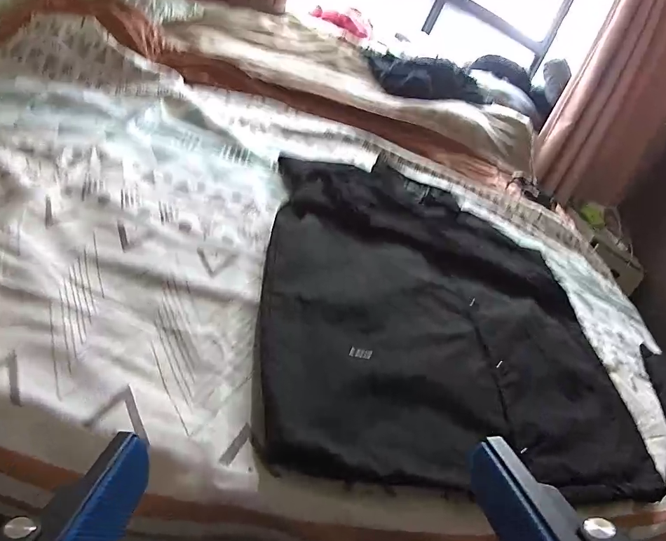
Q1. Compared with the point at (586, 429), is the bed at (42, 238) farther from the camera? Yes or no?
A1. no

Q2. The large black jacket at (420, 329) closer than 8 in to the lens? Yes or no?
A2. no

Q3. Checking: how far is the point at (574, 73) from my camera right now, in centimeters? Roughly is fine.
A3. 169

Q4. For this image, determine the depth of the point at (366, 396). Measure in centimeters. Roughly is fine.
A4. 28

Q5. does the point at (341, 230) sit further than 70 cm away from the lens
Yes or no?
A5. no

